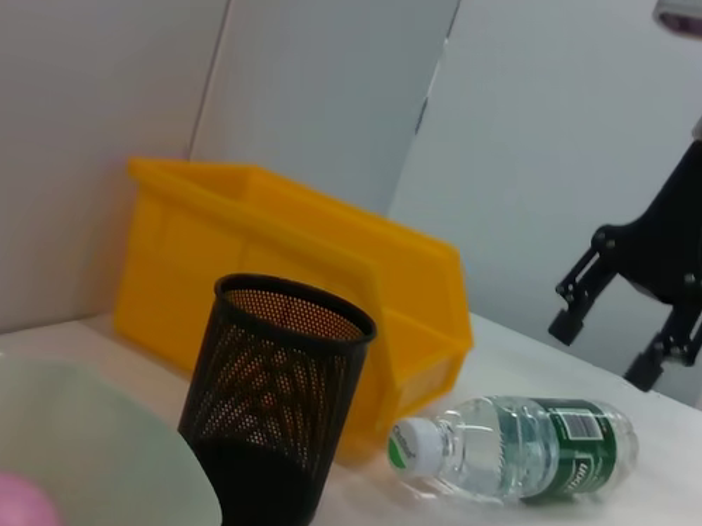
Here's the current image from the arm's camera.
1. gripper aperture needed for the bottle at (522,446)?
Looks like 6.1 cm.
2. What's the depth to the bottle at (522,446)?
Estimated at 49.9 cm.
